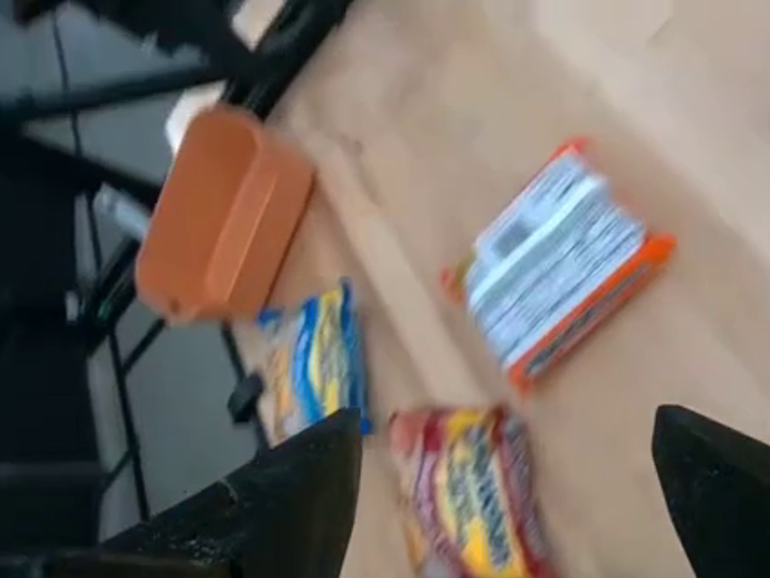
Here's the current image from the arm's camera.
**If a cloth were dragged sideways across the view toward the right, which would be the final one it met, the orange Maruchan packet at (569,252) or the blue-and-yellow packet at (312,370)?**
the orange Maruchan packet

**Pushing the orange Maruchan packet at (569,252) in a straight line until it touches the blue-and-yellow packet at (312,370): which way does the orange Maruchan packet at (569,252) travel in the camera's view, right or left?**
left

